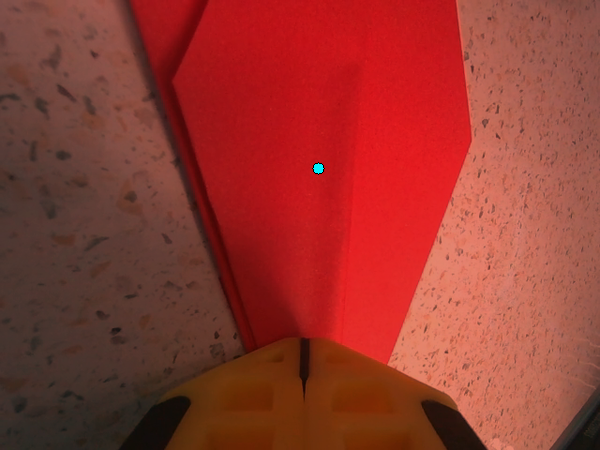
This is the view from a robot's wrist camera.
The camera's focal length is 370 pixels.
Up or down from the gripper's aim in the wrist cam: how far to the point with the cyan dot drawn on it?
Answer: Up by 4.6 cm
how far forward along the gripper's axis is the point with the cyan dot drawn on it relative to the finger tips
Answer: 1.3 cm
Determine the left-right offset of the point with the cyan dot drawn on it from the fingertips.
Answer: Right by 0.3 cm
